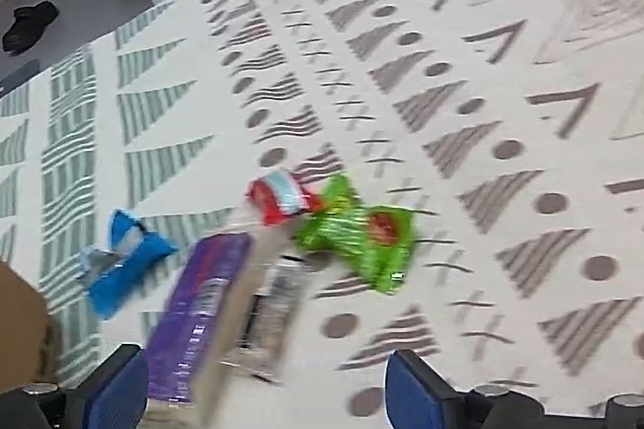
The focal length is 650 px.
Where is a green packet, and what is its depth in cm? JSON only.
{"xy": [364, 240], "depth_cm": 32.0}
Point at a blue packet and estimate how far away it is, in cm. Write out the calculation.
Pixel: (126, 262)
Edge pixels: (86, 292), (148, 228)
Apparent span = sqrt((148 - 86)^2 + (292 - 228)^2) = 89 px
Real span ≈ 5.5 cm
Distance = focal length * real span / apparent span = 650 * 5.5 / 89 = 40.2 cm
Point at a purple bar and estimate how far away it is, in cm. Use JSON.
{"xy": [200, 319], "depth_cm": 31.6}
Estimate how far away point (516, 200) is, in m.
0.311
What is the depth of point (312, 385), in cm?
29.3
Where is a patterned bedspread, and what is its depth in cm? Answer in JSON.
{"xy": [577, 84], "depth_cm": 34.3}
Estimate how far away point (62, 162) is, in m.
0.533
